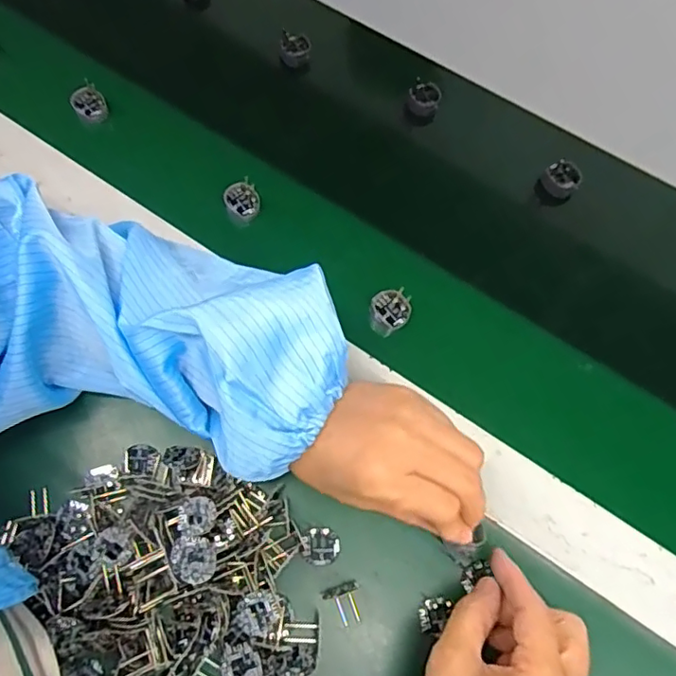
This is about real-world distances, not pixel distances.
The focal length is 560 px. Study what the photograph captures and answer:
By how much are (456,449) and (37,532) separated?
0.262 m

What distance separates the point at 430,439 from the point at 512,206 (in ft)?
1.766

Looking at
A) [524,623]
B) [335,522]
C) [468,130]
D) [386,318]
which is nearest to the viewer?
[524,623]

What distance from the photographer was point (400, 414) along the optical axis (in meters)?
0.323

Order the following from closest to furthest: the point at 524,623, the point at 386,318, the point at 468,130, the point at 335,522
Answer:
the point at 524,623, the point at 335,522, the point at 386,318, the point at 468,130

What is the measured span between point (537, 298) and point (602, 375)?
380mm

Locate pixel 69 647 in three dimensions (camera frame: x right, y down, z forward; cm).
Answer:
(-15.6, 17.9, 31.8)

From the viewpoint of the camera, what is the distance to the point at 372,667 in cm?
34.4

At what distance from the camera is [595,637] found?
0.366 m

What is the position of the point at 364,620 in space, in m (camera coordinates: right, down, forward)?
(0.015, 0.173, 0.351)

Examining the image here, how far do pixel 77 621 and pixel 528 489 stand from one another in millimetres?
292

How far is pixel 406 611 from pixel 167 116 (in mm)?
420

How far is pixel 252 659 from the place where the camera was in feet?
1.051

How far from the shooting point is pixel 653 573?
0.374 metres

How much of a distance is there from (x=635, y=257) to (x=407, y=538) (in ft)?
1.742

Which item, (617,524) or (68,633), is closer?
(68,633)

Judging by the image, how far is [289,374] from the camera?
31.1 centimetres

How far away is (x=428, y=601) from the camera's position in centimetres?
35.7

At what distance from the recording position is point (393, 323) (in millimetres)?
420

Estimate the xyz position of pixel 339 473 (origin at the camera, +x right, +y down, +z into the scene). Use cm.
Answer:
(0.0, 7.6, 31.7)

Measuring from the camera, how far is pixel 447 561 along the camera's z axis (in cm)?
36.4

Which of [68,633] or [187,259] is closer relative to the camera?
[68,633]

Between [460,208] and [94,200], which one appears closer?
[94,200]
